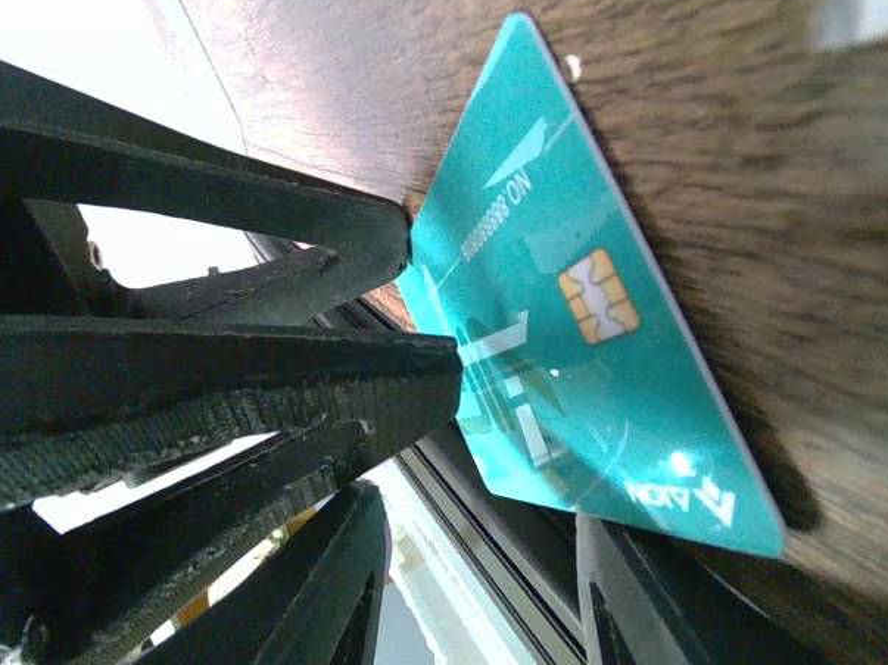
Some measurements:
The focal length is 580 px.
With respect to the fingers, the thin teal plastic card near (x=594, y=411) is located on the right.
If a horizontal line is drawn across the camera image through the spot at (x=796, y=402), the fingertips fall below it.
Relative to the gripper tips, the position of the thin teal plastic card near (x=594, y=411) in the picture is higher.
